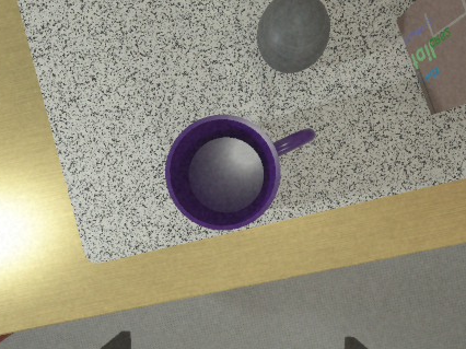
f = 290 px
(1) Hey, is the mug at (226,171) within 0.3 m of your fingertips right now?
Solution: Yes.
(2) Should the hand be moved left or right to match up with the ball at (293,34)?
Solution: right
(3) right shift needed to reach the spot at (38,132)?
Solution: No.
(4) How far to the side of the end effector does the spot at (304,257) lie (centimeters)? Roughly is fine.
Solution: right: 6
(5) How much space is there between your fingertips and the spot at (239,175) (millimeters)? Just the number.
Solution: 178
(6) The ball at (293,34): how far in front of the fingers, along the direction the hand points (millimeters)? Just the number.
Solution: 126
